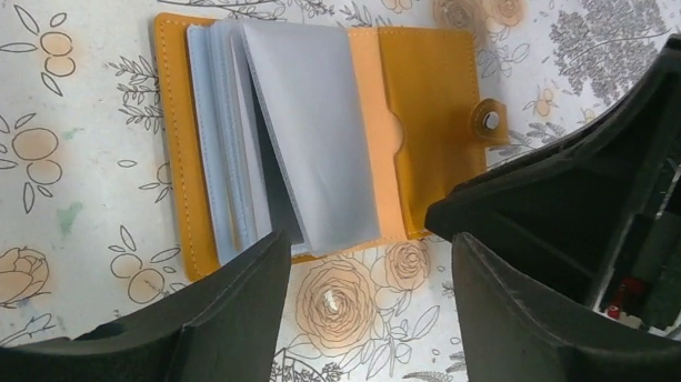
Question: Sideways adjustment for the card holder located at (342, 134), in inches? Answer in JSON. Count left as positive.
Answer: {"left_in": 0.5}

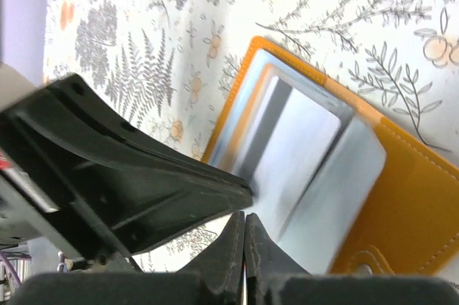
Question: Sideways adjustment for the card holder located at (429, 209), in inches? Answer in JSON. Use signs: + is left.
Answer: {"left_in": -3.0}

